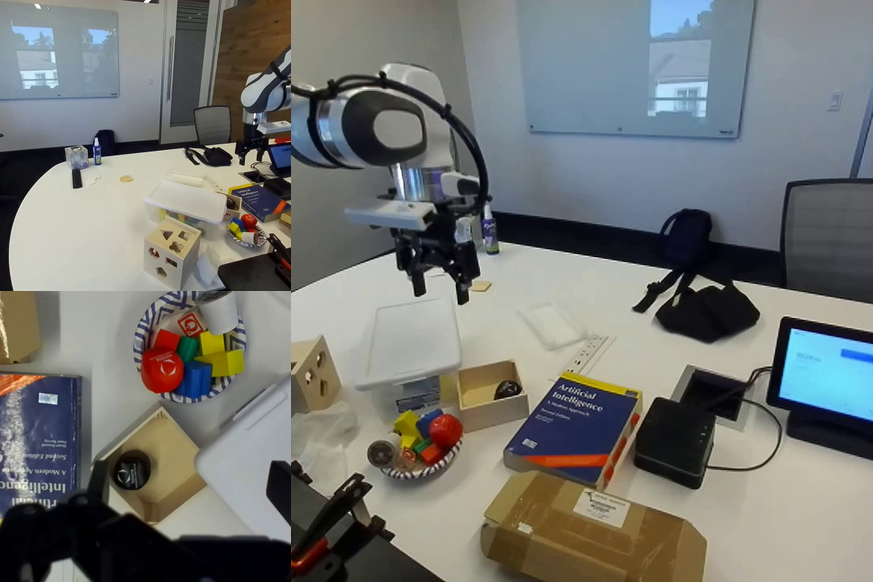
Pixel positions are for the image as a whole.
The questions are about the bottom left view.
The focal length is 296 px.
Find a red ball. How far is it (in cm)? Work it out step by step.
Location: (162, 370)
Edges: (162, 347), (162, 393)
Apparent size = 393 - 347 = 46 px
Physical size ≈ 5.8 cm
Depth = focal length · physical size / apparent size = 296 · 5.8 / 46 = 37.3 cm
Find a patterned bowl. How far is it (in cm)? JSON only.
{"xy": [142, 341], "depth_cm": 40.0}
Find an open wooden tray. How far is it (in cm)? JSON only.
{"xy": [174, 452], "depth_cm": 46.5}
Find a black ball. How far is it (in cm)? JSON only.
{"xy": [132, 471], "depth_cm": 41.3}
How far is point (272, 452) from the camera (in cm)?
34.9
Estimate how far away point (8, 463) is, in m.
0.427
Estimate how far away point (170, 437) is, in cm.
45.9
